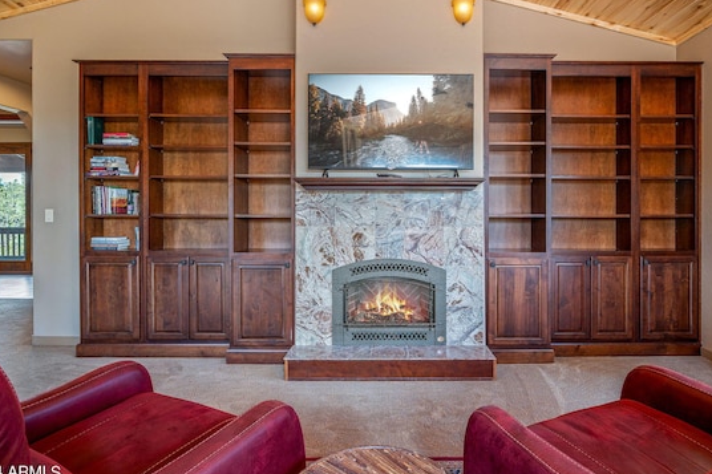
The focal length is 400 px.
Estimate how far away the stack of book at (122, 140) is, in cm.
372.7
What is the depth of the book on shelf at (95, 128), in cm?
372.7
